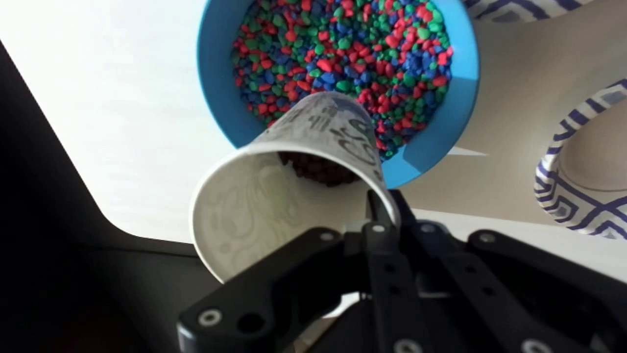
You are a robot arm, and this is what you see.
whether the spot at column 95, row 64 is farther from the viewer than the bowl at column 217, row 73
yep
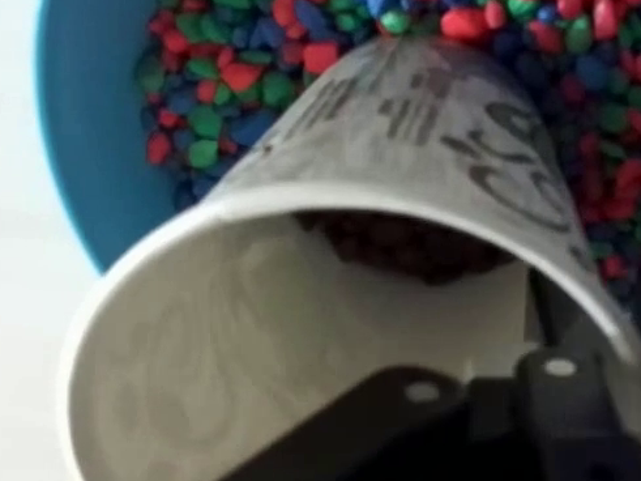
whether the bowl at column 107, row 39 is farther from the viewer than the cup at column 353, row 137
yep
